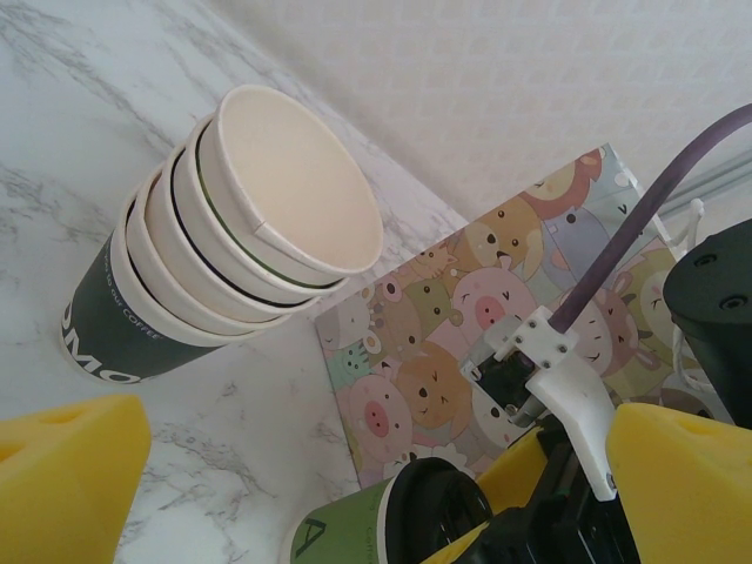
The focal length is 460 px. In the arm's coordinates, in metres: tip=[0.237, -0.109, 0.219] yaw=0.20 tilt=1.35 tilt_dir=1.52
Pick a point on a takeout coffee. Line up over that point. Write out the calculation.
Takeout coffee: at (382, 522)
Spot straight below the gripper: (25, 554)
Offset right in the picture: about 0.125 m
Offset up in the picture: about 0.022 m
Picture right, in the arm's axes = (cos(yaw), sin(yaw)) = (cos(0.20), sin(0.20)) = (0.980, 0.199)
Picture up, in the arm's axes = (-sin(yaw), cos(yaw)) = (-0.199, 0.980)
Move = offset right * picture right + offset up * picture up = 0.125 * (0.980, 0.199) + 0.022 * (-0.199, 0.980) = (0.118, 0.046) m
New position = tip + move = (0.237, -0.109) + (0.118, 0.046) = (0.355, -0.063) m
Distance to move = sqrt(0.118^2 + 0.046^2) = 0.127 m
Lined up before the move (within 0.02 m)? 0.127 >= 0.02, so no
